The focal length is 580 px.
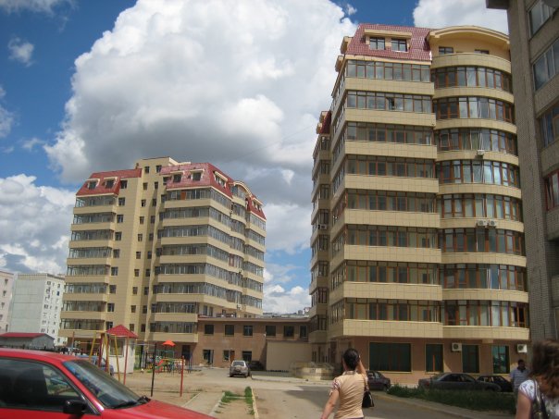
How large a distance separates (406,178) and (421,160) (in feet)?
6.95

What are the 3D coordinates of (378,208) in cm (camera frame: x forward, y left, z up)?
(4550, -768, 7)

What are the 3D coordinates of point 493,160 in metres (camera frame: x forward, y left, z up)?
(46.44, -17.04, 3.90)

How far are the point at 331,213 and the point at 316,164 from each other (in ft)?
31.5

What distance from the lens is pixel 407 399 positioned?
25172 mm

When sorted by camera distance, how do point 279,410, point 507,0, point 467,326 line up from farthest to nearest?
point 467,326, point 507,0, point 279,410

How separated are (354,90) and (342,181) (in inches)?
295

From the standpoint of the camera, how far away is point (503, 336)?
142 feet

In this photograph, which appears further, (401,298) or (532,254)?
(401,298)

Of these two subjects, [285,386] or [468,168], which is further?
[468,168]

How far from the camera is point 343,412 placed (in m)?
7.16

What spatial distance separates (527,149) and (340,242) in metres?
26.4

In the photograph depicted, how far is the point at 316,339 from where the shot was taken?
56.8 metres

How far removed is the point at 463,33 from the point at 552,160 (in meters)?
31.7

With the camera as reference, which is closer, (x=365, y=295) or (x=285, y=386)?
(x=285, y=386)

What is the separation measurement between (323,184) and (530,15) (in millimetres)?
36413

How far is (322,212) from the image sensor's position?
59219mm

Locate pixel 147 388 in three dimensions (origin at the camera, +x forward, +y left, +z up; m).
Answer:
(27.22, 6.15, -8.33)

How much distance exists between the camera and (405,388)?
2688 centimetres

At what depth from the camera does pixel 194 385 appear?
3188 cm

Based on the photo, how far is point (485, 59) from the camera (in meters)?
47.5

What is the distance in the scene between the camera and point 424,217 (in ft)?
149

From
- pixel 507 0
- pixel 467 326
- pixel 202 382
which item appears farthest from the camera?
pixel 467 326
